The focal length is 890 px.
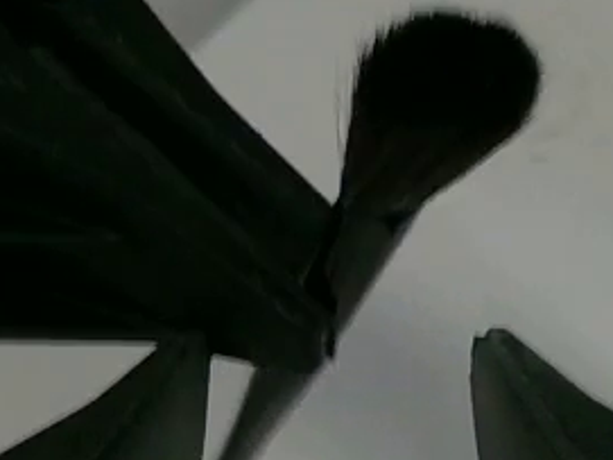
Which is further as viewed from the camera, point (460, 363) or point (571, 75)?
point (571, 75)

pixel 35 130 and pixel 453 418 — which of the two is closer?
pixel 35 130

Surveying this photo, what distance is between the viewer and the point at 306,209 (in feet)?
0.481

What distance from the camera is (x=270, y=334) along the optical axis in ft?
0.468

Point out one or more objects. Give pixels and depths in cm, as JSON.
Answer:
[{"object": "brush", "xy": [430, 105], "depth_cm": 10.1}]

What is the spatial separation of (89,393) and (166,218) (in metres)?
0.473

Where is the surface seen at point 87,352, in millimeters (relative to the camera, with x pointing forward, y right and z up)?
(603, -146, -81)

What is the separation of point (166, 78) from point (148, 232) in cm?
2.5

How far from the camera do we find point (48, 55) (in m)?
0.128

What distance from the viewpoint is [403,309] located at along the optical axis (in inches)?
18.75

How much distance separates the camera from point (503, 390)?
11.8cm

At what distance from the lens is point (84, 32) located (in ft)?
0.430

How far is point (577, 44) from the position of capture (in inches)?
20.40

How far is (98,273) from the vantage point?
0.467ft

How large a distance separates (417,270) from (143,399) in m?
0.383

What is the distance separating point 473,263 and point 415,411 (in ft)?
0.280

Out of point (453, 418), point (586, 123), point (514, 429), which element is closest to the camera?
point (514, 429)

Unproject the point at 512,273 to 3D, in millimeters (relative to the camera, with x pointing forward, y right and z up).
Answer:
(450, 105, -22)
